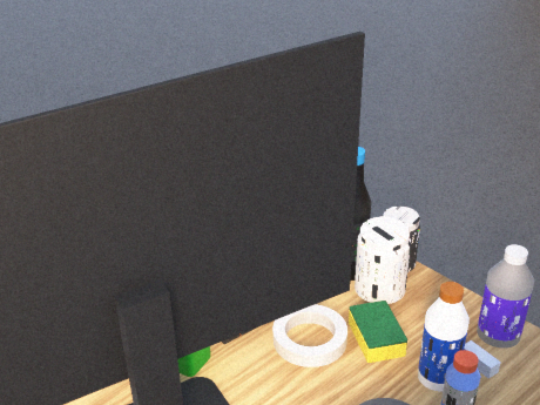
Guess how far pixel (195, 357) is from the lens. 42.3 inches
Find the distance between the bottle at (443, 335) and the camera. 39.5 inches
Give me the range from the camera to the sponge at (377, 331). 43.8 inches
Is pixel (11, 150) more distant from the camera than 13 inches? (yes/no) Yes
